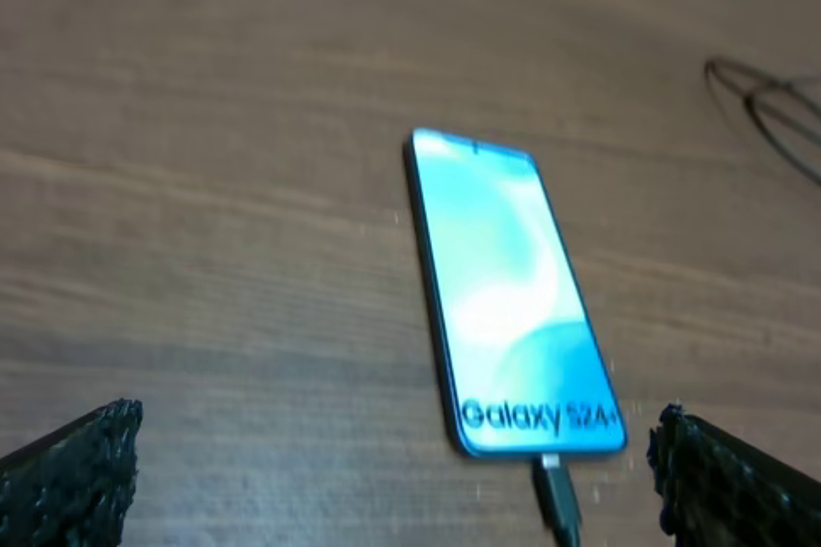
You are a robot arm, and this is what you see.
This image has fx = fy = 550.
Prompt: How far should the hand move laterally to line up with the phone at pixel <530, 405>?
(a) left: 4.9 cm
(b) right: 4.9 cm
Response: b

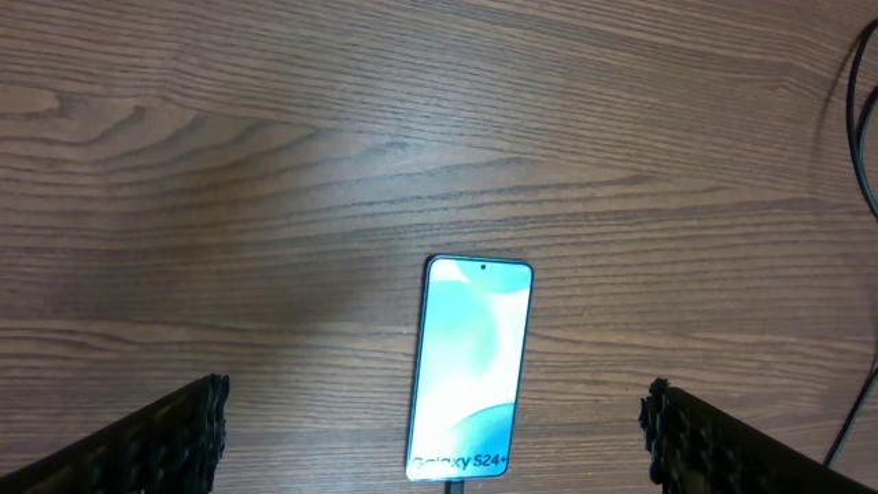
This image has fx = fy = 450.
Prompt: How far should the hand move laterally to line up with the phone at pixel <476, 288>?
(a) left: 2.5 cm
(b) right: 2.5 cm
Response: b

